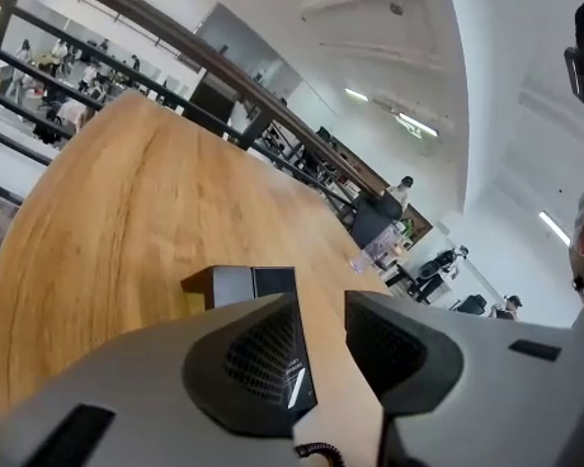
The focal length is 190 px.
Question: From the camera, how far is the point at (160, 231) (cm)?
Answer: About 27.1 cm

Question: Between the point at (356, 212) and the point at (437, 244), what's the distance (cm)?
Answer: About 382.7 cm

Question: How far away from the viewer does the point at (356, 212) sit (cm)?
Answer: About 140.5 cm

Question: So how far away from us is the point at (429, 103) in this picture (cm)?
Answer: About 290.5 cm

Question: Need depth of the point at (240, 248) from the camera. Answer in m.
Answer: About 0.371 m

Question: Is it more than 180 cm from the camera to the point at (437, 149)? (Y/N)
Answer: Y

